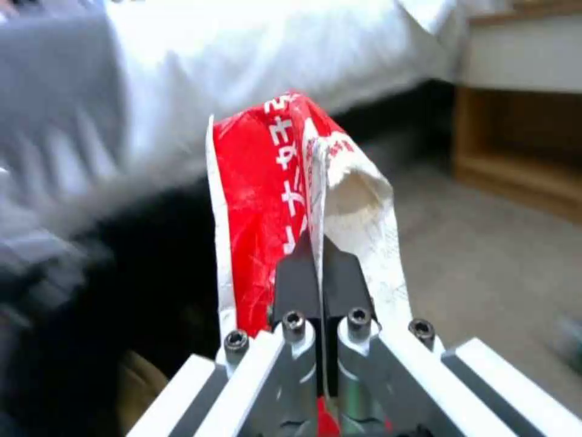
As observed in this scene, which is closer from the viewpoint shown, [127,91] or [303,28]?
[127,91]

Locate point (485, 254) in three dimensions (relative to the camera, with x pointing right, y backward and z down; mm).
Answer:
(509, -784, 76)

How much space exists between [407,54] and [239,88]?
53.2 cm

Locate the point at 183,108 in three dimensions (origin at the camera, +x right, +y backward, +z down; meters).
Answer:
(-0.218, -0.606, -0.161)

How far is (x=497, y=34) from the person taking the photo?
873 millimetres

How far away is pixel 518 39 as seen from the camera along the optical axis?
0.835 metres

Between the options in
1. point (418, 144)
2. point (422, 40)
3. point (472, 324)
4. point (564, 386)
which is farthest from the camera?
point (418, 144)

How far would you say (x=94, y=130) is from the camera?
0.526 meters

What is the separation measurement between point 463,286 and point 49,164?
0.860 meters

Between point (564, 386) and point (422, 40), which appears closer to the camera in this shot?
point (564, 386)

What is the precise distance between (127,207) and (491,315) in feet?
2.586

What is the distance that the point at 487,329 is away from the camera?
605 millimetres

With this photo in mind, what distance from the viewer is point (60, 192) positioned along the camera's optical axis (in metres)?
0.525

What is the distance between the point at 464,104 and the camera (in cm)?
104.0

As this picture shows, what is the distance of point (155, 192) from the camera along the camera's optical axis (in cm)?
63.4

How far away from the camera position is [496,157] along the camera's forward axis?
3.480ft

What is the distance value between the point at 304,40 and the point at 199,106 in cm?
28.4

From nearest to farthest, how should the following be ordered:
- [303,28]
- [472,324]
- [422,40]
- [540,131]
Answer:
[472,324] < [303,28] < [422,40] < [540,131]

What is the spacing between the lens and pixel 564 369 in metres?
0.521

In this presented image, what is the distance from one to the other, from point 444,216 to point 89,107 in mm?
950

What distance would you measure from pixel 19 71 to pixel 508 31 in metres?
1.133

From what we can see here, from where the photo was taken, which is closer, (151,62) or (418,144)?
(151,62)

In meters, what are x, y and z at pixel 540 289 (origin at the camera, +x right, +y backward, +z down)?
(0.553, -0.664, 0.124)
